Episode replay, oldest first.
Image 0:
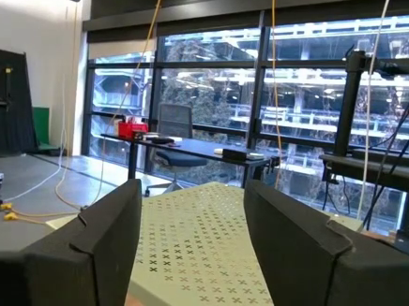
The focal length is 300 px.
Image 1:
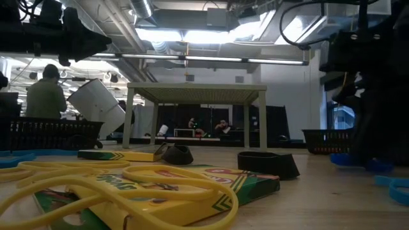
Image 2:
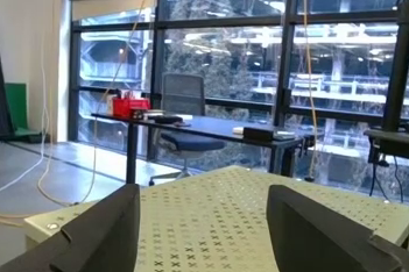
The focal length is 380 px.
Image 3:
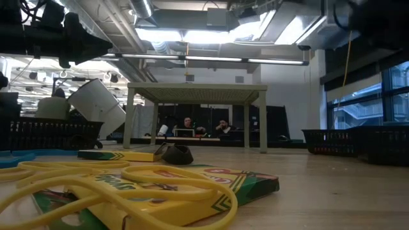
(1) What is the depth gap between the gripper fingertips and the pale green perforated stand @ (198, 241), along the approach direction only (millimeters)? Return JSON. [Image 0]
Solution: {"value_mm": 151}
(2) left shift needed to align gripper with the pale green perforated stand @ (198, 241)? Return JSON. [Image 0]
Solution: {"value": false}
